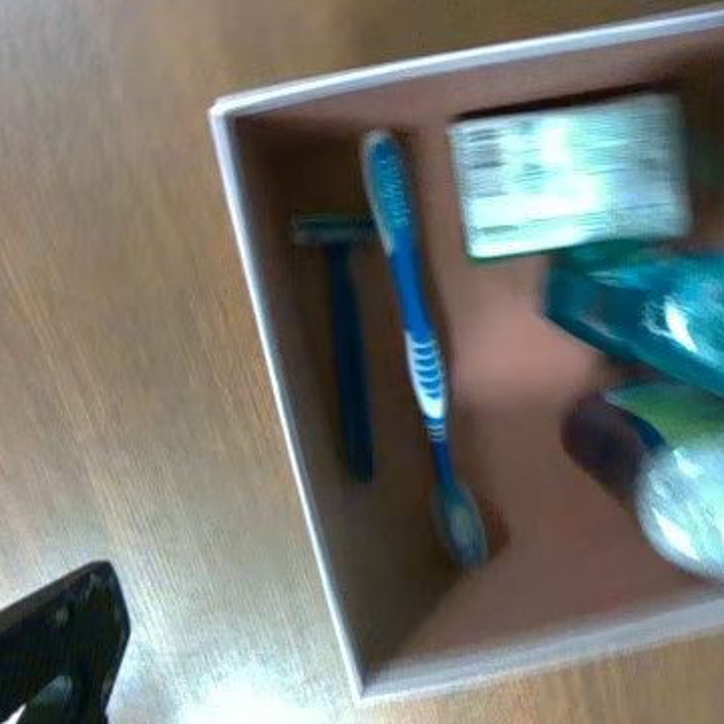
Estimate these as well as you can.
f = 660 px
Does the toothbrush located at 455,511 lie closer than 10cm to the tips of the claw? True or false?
False.
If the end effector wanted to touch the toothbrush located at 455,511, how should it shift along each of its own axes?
Right 0.6cm, down 11.3cm, forward 16.7cm.
